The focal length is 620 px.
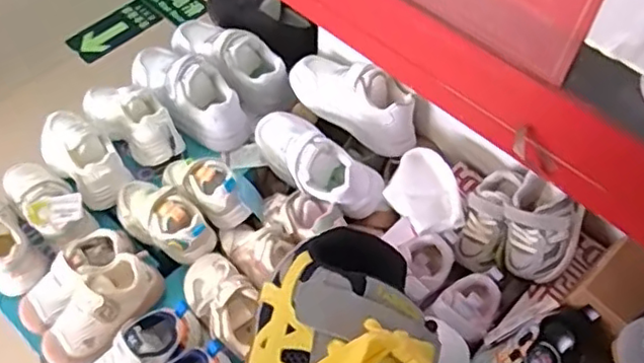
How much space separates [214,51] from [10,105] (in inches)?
43.84

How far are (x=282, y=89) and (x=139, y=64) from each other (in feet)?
0.805

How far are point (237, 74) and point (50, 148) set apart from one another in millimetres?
315

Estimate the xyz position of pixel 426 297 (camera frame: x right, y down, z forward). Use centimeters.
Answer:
(12.4, 13.8, 74.6)

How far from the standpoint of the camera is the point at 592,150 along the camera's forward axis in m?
0.391

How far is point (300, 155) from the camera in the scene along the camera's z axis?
2.732 feet

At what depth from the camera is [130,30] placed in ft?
6.563

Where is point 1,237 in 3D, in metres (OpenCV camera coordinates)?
(-0.442, 0.078, 0.847)

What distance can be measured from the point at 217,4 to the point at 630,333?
2.806ft

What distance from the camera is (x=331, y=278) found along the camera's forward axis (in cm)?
28.1

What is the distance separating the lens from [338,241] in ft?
1.069

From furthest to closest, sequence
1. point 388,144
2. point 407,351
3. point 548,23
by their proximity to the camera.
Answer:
1. point 388,144
2. point 548,23
3. point 407,351

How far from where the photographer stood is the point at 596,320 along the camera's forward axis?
0.663 meters

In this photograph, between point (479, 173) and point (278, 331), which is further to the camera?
point (479, 173)

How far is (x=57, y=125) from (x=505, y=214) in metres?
0.672

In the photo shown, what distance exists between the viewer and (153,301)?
810 millimetres

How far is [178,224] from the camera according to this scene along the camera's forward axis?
2.729 feet

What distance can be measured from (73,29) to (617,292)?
1952 millimetres

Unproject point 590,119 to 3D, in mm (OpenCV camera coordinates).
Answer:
(161, -37, 379)

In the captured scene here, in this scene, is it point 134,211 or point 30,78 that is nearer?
point 134,211

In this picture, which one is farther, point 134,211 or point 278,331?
point 134,211

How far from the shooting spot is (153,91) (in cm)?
97.4

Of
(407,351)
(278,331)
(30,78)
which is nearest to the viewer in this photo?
(407,351)
